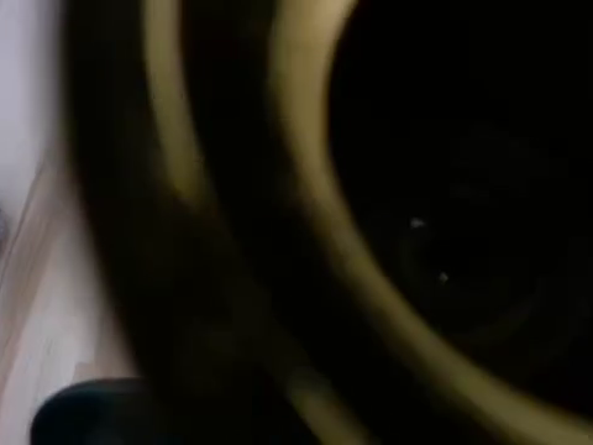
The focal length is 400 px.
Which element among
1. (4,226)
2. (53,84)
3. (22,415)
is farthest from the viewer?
(53,84)

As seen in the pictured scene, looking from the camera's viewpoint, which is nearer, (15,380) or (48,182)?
(15,380)

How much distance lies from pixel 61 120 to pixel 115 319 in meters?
0.122

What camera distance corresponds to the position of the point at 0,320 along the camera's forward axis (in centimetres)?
21.6

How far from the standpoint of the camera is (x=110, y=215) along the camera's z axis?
0.239m

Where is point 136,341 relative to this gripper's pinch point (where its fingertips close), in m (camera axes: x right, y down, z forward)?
(-0.106, 0.044, 0.116)

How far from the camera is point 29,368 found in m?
0.212

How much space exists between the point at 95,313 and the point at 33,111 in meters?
0.124

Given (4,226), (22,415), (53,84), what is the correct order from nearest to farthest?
(22,415), (4,226), (53,84)

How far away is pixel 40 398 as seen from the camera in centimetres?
21.0

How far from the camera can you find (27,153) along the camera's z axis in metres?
0.240

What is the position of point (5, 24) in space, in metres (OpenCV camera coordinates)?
(-0.174, -0.119, 0.258)

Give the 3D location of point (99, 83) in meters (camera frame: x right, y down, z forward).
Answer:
(-0.120, -0.086, 0.258)

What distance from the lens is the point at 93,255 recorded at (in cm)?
23.2

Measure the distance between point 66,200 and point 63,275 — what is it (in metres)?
0.042

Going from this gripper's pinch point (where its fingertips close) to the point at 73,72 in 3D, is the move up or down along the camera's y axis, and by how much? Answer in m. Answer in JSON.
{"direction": "up", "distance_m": 0.112}

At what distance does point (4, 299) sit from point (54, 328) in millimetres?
29

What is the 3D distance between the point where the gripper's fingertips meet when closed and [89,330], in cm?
17.6

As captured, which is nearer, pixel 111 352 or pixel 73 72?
pixel 111 352

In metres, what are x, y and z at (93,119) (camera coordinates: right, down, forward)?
(-0.121, -0.062, 0.252)

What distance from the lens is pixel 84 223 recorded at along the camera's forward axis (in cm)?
23.5

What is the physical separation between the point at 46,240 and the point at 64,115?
76 mm

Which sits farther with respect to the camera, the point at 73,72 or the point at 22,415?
the point at 73,72

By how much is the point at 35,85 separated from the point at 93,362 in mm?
165

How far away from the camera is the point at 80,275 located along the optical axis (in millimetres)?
228

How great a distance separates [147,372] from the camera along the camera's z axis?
221mm
